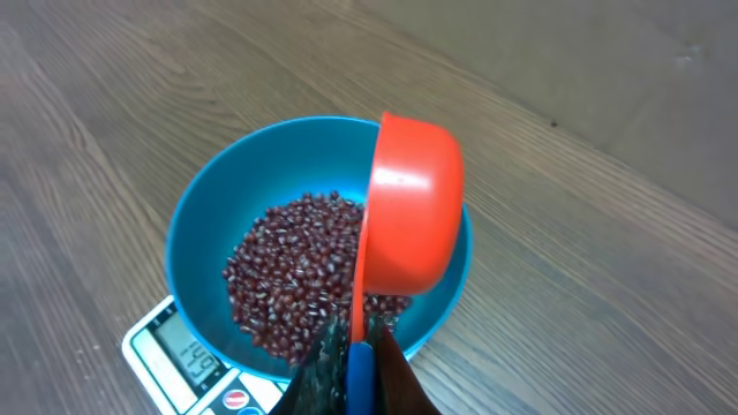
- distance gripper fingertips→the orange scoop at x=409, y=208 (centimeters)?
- 3.8 centimeters
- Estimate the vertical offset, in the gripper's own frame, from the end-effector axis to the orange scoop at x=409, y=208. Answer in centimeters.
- up: 2.7 centimeters
